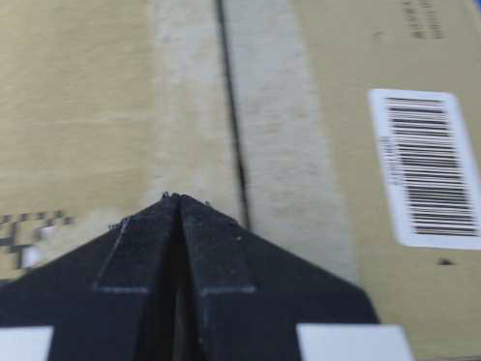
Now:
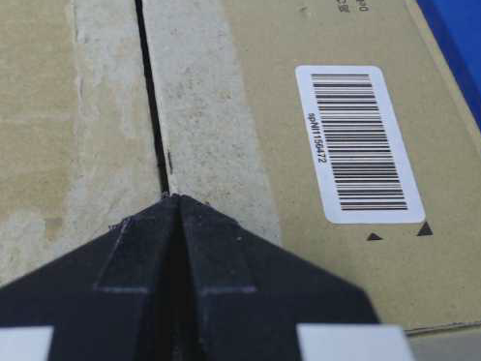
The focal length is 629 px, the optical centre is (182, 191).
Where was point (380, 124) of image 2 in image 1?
[452, 150]
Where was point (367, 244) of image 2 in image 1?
[438, 268]
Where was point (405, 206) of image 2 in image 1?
[475, 233]
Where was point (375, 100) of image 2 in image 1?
[447, 126]
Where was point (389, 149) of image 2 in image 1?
[460, 176]
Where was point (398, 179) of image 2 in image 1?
[468, 205]
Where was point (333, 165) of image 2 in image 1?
[405, 188]
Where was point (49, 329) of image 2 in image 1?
on the gripper
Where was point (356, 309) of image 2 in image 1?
on the gripper
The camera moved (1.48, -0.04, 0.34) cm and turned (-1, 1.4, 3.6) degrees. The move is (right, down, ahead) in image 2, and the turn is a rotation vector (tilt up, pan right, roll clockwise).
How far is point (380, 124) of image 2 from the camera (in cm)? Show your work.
Same point in image 1: (452, 150)
Lens distortion: small
With the camera's turn undone = (452, 150) rotated by (1, -1.4, -3.6) degrees = (431, 123)
Parallax in x = 431 - 380 = 51 px
Pixels from centre = 431 - 182 = 249 px
Depth = (focal length * move right - pixels from centre * move ahead) / parallax = (629 * 1.48 - 249 * 0.34) / 51 = (930.92 - 84.66) / 51 = 846.26 / 51 = 16.6 cm
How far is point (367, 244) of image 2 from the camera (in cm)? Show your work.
Same point in image 1: (438, 268)
Lens distortion: small
With the camera's turn undone = (438, 268) rotated by (1, -1.4, -3.6) degrees = (424, 241)
Parallax in x = 424 - 367 = 57 px
Pixels from centre = 424 - 182 = 242 px
Depth = (focal length * move right - pixels from centre * move ahead) / parallax = (629 * 1.48 - 242 * 0.34) / 57 = (930.92 - 82.28) / 57 = 848.64 / 57 = 14.9 cm
